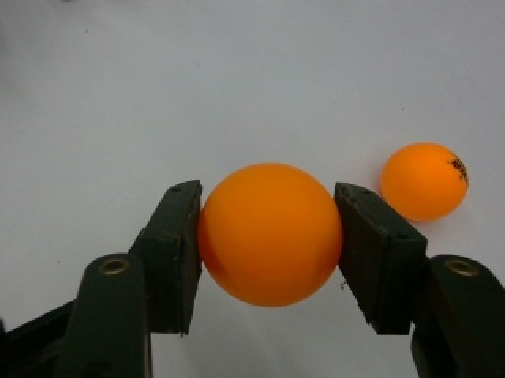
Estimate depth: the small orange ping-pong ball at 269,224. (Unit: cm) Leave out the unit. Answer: 7.8
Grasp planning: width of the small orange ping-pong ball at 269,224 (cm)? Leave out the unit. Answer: 3.5
